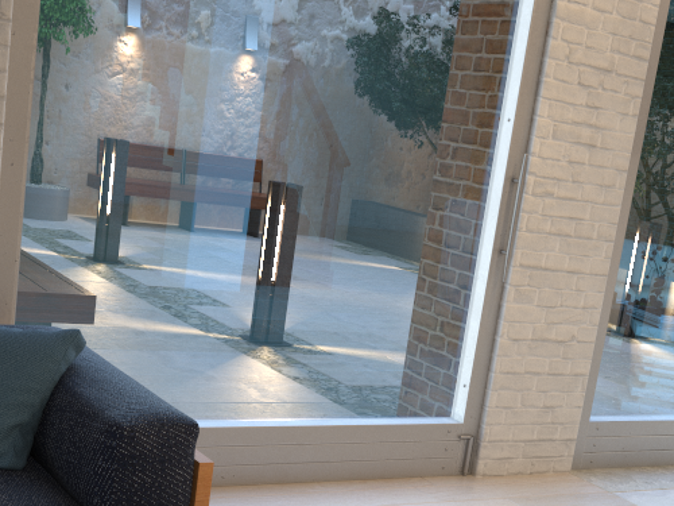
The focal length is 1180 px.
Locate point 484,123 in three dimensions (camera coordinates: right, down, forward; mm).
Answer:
(579, -499, 4653)

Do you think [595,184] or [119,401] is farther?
[595,184]

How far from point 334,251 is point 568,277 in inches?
42.8

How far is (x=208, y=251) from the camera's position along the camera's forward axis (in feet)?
13.6

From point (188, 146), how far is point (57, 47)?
0.52m

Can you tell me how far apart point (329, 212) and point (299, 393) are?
69cm

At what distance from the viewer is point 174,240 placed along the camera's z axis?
408 cm

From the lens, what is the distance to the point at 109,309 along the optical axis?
4003 mm

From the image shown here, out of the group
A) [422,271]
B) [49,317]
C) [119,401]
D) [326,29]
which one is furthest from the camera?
[422,271]

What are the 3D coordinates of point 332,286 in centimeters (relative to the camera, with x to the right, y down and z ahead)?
(-2, 13, 442)

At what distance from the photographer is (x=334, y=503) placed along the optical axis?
4.22 m

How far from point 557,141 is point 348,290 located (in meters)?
1.06

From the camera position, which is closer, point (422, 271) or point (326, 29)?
point (326, 29)

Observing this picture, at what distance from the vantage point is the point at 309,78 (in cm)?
424

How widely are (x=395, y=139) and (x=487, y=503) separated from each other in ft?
4.70

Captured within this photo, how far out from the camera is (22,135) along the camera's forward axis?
372cm

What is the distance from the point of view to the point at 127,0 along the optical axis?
3.88m

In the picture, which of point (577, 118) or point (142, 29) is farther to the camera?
point (577, 118)

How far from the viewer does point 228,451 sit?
4.24 m

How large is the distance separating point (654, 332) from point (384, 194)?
1.65 meters

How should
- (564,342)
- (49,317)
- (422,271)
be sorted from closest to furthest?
(49,317) → (422,271) → (564,342)

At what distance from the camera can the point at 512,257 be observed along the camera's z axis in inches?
186

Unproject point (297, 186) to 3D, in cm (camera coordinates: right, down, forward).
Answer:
(-14, -23, 428)
